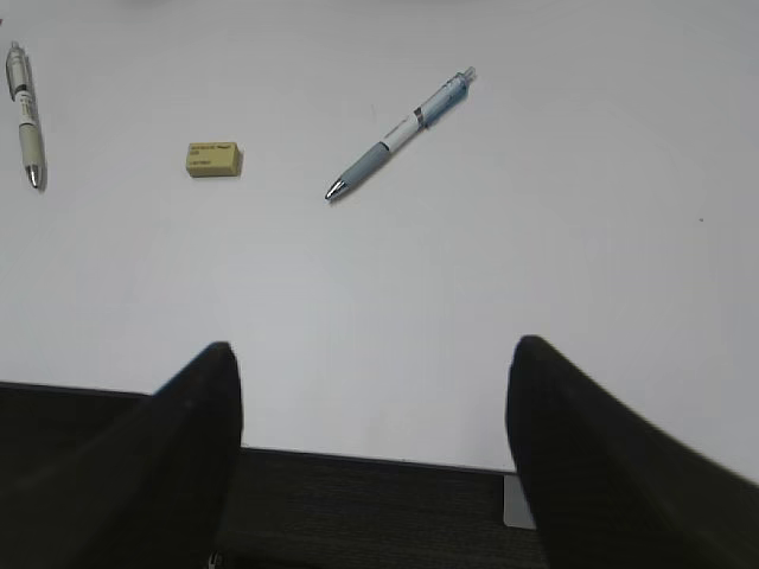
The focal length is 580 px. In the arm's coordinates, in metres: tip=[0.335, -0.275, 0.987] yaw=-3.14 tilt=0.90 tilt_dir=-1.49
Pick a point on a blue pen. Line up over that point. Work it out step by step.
Blue pen: at (402, 133)
Where the gripper would land: (422, 539)
Error right in the picture ≈ 0.005 m (as if seen from straight overhead; perspective puts the point's pixel left of the landing spot)
Error up in the picture ≈ 0.222 m
Picture right, in the arm's axes = (cos(yaw), sin(yaw)) = (cos(-3.14), sin(-3.14)) = (-1.000, -0.002)
Picture up, in the arm's axes = (-sin(yaw), cos(yaw)) = (0.002, -1.000)
Move = error right * picture right + error up * picture up = 0.005 * (-1.000, -0.002) + 0.222 * (0.002, -1.000) = (-0.005, -0.222) m
Target = tip + move = (0.335, -0.275) + (-0.005, -0.222) = (0.330, -0.497) m
Distance to move = sqrt((-0.005)^2 + (-0.222)^2) = 0.222 m
Already lined up (within 0.02 m)? 0.222 >= 0.02, so no
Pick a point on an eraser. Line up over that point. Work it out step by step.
Eraser: at (215, 160)
Where the gripper would land: (422, 539)
Error right in the picture ≈ -0.119 m
Error up in the picture ≈ 0.204 m
Picture right, in the arm's axes = (cos(yaw), sin(yaw)) = (cos(-3.14), sin(-3.14)) = (-1.000, -0.002)
Picture up, in the arm's axes = (-sin(yaw), cos(yaw)) = (0.002, -1.000)
Move = error right * picture right + error up * picture up = -0.119 * (-1.000, -0.002) + 0.204 * (0.002, -1.000) = (0.119, -0.204) m
Target = tip + move = (0.335, -0.275) + (0.119, -0.204) = (0.454, -0.479) m
Distance to move = sqrt(0.119^2 + (-0.204)^2) = 0.236 m
Already lined up (within 0.02 m)? 0.236 >= 0.02, so no
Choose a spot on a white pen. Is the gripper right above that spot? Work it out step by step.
White pen: at (26, 119)
Where the gripper would land: (422, 539)
Error right in the picture ≈ -0.259 m
Error up in the picture ≈ 0.249 m
Picture right, in the arm's axes = (cos(yaw), sin(yaw)) = (cos(-3.14), sin(-3.14)) = (-1.000, -0.002)
Picture up, in the arm's axes = (-sin(yaw), cos(yaw)) = (0.002, -1.000)
Move = error right * picture right + error up * picture up = -0.259 * (-1.000, -0.002) + 0.249 * (0.002, -1.000) = (0.259, -0.248) m
Target = tip + move = (0.335, -0.275) + (0.259, -0.248) = (0.594, -0.523) m
Distance to move = sqrt(0.259^2 + (-0.248)^2) = 0.359 m
Lined up (within 0.02 m)? 0.359 >= 0.02, so no
